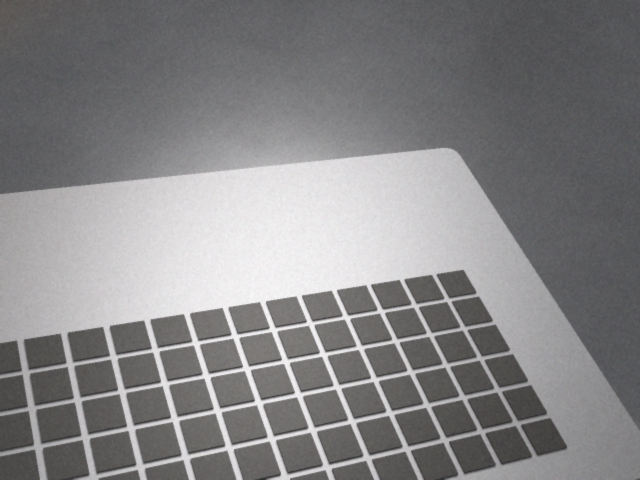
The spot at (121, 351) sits 41.6 centimetres from the camera.
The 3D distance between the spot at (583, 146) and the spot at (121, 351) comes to 34.6 centimetres.
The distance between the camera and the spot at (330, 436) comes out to 40.4 centimetres.
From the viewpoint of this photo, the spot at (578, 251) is 53.7 centimetres away.
